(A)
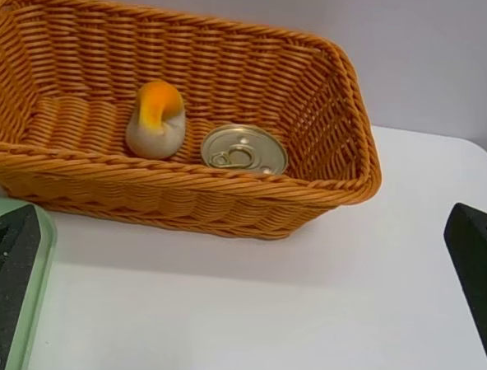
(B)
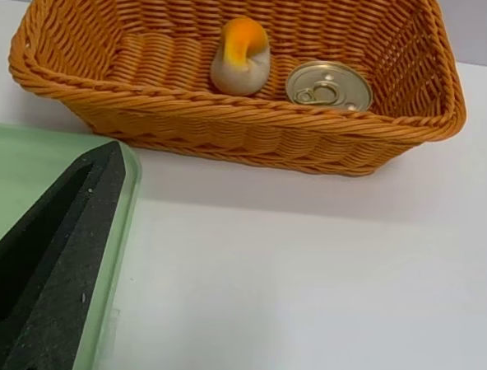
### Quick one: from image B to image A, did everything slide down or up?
Down.

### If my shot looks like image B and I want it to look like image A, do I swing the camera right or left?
Right.

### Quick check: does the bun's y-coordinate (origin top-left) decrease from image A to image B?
Yes.

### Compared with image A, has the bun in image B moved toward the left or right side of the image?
Right.

